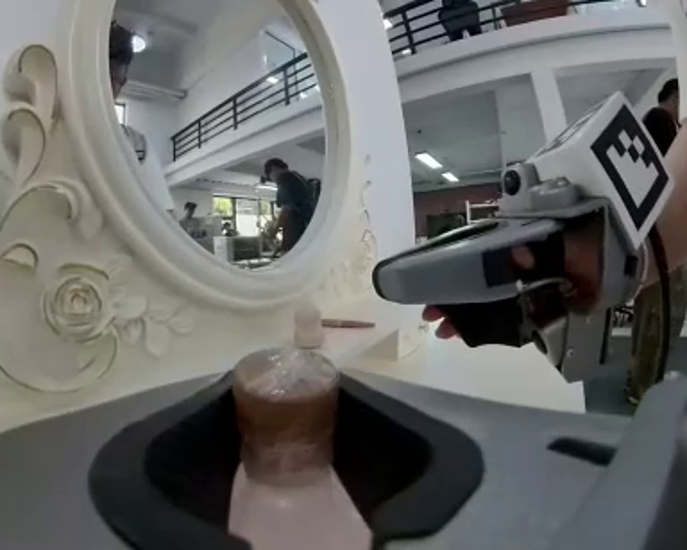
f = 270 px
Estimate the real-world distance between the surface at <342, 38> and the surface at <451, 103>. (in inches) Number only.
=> 119.9
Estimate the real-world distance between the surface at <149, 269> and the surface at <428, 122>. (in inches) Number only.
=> 174.5
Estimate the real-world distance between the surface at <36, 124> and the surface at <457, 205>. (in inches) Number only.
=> 267.1
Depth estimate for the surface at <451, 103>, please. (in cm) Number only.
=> 285.6
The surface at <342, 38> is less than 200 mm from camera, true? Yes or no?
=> No
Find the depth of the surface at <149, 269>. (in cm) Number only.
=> 21.8
